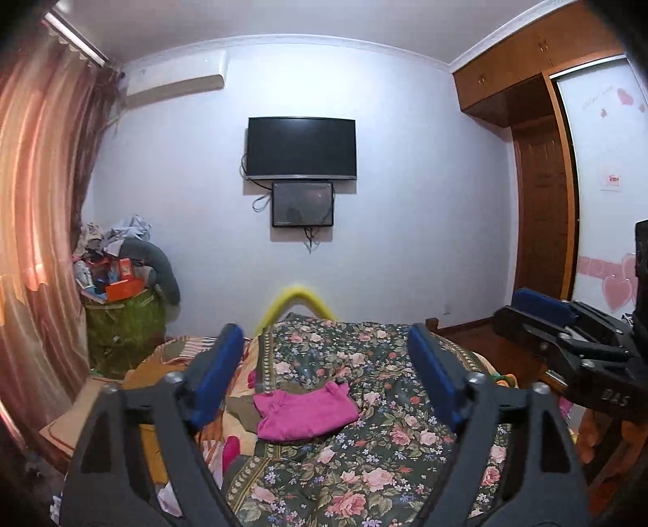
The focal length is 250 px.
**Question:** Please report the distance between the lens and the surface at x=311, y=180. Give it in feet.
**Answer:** ~5.1 ft.

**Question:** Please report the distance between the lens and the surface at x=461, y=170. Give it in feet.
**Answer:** ~5.9 ft.

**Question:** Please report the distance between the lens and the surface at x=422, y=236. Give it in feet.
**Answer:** ~6.0 ft.

